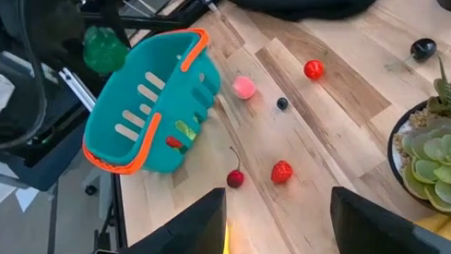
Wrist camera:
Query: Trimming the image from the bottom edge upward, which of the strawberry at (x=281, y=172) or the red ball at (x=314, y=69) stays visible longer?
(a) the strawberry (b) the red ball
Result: b
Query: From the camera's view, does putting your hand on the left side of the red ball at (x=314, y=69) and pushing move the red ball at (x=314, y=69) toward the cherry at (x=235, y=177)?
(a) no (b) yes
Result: a
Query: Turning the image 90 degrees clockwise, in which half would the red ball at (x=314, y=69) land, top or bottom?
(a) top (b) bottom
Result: b
